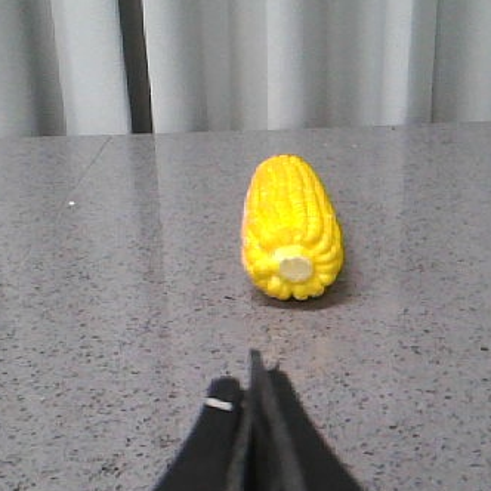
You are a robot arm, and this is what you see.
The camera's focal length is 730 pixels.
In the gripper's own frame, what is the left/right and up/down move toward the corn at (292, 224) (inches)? right 0.8, down 2.0
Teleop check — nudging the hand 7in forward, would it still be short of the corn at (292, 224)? Yes
